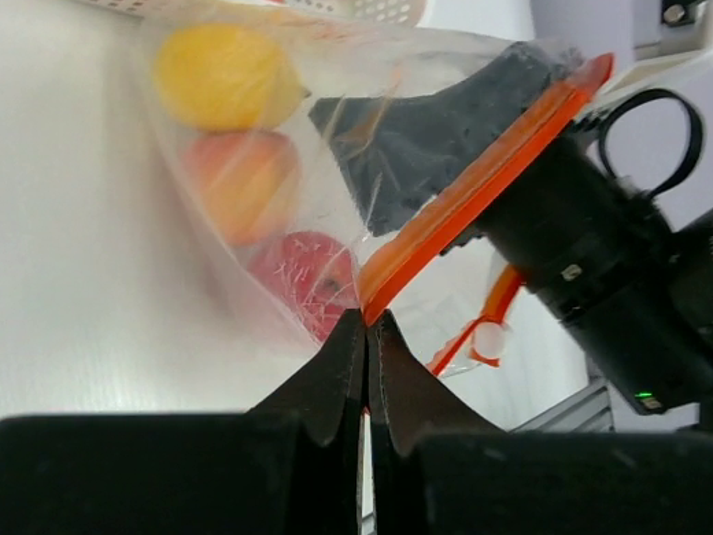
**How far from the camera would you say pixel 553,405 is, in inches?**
approx. 26.5 in

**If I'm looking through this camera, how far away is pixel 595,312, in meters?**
approx. 0.208 m

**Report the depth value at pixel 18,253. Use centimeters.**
approx. 29.0 cm

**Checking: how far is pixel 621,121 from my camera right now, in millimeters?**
approx. 710 mm

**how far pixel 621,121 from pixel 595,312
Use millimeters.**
approx. 607 mm

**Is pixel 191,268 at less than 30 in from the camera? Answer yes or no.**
yes

